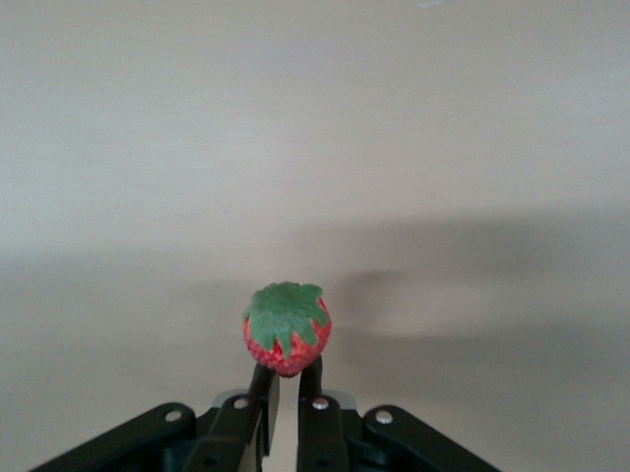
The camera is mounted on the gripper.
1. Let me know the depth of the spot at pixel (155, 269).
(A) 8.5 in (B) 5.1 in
A
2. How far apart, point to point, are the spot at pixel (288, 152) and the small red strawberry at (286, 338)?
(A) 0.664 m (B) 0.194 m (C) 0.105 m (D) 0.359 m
C
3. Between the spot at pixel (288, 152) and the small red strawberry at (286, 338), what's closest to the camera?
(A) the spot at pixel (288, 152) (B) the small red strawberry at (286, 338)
B
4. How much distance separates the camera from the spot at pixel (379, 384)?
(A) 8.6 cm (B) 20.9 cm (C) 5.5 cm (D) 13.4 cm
B
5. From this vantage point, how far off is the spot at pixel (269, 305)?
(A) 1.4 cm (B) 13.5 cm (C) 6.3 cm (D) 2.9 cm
B
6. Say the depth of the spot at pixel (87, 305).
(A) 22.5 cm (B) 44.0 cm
A
